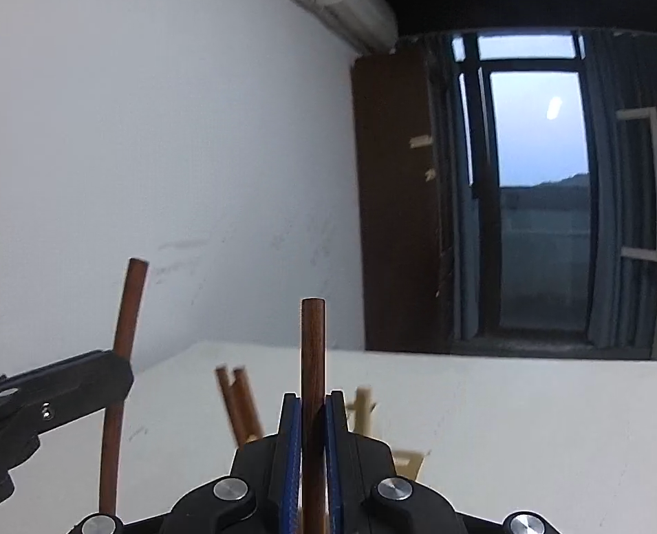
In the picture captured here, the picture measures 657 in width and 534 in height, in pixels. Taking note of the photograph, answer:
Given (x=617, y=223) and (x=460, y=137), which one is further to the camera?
(x=460, y=137)

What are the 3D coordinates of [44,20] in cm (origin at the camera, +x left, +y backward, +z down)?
(59.5, -63.5, -54.8)

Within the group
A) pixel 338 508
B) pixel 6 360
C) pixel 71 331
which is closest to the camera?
pixel 338 508

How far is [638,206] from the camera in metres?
2.179

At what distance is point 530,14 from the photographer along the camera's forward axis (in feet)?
7.197

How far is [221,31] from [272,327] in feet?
3.368

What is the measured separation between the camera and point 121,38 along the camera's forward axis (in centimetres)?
83.7

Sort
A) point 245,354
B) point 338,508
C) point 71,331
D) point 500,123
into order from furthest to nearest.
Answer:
point 500,123 > point 245,354 > point 71,331 > point 338,508

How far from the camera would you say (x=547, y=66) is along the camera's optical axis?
2456mm

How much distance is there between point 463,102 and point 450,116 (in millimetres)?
187

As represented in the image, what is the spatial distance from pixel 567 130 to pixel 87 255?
289.8 cm

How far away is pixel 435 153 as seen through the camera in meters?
2.055

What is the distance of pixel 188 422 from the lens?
618mm

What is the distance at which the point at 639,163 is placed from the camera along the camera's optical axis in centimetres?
212.8

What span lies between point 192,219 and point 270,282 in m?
0.426

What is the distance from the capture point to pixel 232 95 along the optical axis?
1.258 m

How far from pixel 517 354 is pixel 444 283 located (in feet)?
2.799

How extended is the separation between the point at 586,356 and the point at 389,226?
62.40 inches

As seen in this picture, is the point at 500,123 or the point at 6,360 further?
the point at 500,123

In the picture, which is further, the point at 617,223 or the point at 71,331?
the point at 617,223

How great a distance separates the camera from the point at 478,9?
7.452ft

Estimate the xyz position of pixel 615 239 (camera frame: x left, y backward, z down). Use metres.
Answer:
(-1.858, -2.290, -0.225)

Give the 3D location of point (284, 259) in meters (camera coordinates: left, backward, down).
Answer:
(0.160, -1.540, -0.027)
